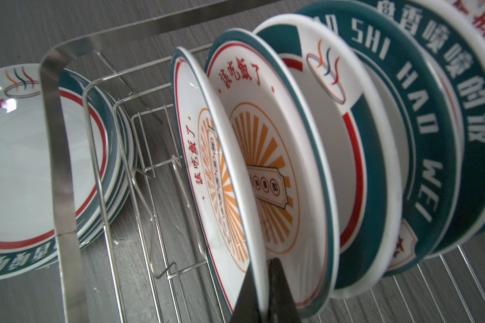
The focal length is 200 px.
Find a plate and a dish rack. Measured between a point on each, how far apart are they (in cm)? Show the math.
Plate: at (326, 68), depth ≈ 9.7 cm
Dish rack: at (400, 307), depth ≈ 22.7 cm
Gap in the image plane ≈ 24.2 cm
Depth gap = 22.7 − 9.7 = 13.0 cm
Total distance = √(gap in the image plane² + depth gap²) = √(24.2² + 13.0²) = 27.5 cm
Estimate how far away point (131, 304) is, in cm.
21.4
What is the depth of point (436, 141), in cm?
9.0
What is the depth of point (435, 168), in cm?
9.2
